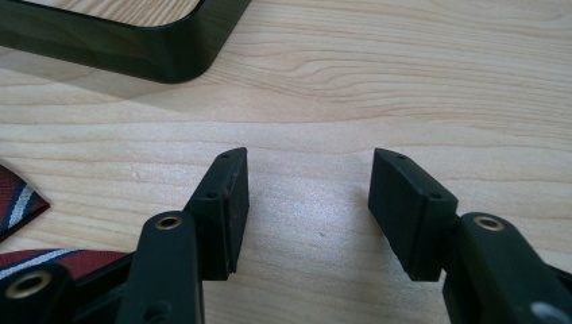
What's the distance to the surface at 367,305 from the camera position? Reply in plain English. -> It's about 94 mm away.
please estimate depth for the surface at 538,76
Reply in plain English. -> Roughly 144 mm.
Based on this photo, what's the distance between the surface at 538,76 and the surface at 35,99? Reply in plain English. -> My estimate is 241 mm.
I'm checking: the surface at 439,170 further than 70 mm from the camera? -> yes
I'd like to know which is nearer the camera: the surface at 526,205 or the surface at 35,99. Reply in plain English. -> the surface at 526,205
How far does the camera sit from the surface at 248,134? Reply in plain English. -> It's 126 mm away.
